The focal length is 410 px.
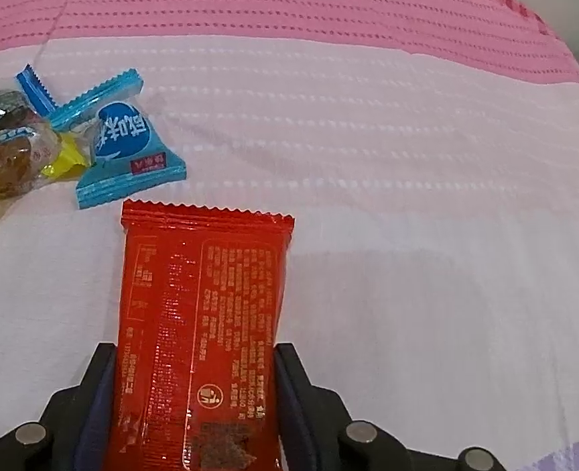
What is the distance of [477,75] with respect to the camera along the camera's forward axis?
286mm

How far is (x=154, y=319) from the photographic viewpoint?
0.11m

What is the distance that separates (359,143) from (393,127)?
0.097 feet

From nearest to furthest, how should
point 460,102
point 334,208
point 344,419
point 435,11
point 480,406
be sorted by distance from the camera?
1. point 344,419
2. point 480,406
3. point 334,208
4. point 460,102
5. point 435,11

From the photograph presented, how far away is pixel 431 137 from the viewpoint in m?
0.23

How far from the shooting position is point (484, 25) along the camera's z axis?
34.2 centimetres

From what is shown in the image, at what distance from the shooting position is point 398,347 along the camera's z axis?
0.493 feet

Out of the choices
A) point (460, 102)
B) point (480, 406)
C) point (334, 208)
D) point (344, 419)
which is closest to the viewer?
point (344, 419)

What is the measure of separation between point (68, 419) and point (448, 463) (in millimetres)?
84

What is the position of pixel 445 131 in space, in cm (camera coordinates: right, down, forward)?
(9.7, -6.2, 23.3)

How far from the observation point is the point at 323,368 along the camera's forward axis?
140 mm

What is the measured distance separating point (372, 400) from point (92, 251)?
4.69 inches

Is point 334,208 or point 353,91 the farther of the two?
point 353,91

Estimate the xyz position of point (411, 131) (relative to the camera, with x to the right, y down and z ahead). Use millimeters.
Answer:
(71, -58, 224)

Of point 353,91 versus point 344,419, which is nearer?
point 344,419

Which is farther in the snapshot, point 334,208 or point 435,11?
point 435,11

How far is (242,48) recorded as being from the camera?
239 mm

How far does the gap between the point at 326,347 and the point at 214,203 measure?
0.07m

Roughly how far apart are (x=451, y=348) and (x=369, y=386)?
1.62 inches

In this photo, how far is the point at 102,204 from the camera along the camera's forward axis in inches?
6.29

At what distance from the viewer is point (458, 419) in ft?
0.46

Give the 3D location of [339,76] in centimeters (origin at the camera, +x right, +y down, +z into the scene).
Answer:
(3.4, -9.7, 24.1)
